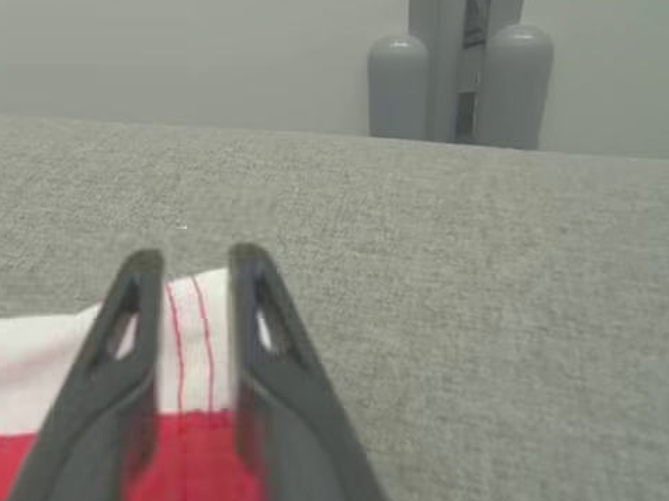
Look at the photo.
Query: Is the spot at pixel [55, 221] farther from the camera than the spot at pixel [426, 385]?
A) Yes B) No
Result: A) Yes
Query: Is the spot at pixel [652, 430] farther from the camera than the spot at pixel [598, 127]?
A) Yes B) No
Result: B) No
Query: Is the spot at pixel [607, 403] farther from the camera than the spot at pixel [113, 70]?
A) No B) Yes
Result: A) No
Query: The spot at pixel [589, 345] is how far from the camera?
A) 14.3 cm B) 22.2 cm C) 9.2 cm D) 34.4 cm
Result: A) 14.3 cm
